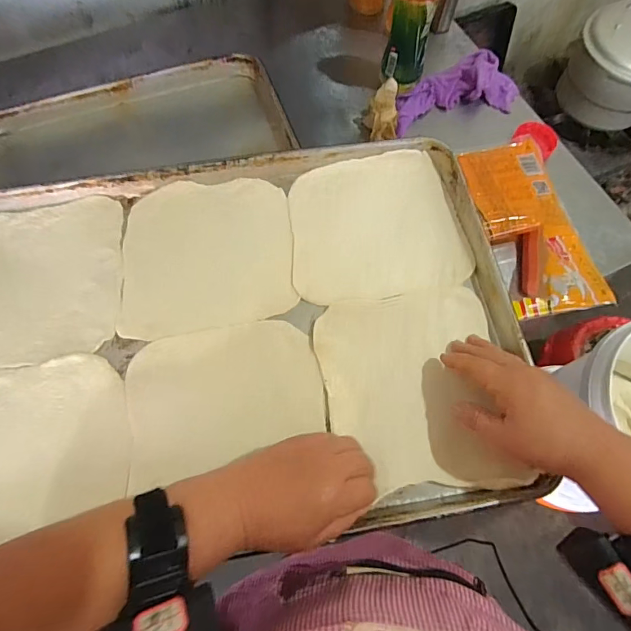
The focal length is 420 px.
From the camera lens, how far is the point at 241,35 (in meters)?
0.77

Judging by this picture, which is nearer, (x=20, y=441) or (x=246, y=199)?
(x=20, y=441)

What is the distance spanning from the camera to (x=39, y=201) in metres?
0.48

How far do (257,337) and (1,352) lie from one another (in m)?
0.26

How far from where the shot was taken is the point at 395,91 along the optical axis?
2.198ft

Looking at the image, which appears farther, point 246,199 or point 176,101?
point 176,101

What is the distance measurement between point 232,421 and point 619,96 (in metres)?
1.23

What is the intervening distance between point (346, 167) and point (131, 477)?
1.330ft

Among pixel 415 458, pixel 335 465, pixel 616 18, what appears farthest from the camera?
pixel 616 18

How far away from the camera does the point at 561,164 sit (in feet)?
2.14

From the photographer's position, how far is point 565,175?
650 millimetres

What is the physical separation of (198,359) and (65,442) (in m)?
0.14

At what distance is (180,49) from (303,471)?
0.79 m

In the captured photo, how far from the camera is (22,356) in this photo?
42.4 cm

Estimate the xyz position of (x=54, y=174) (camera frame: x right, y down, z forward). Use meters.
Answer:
(-0.348, -0.188, 0.560)

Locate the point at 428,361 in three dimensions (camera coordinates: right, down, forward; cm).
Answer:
(11.4, 4.6, 42.2)

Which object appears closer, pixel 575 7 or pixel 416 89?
pixel 416 89

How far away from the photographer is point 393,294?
455 mm

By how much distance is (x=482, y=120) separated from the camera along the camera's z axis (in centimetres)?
71.7

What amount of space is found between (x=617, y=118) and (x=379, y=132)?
0.90m

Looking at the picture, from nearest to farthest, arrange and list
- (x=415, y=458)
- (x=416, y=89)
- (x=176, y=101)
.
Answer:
1. (x=415, y=458)
2. (x=176, y=101)
3. (x=416, y=89)

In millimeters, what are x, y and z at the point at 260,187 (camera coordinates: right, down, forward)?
(-65, -152, 500)

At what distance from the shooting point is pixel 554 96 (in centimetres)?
126.7
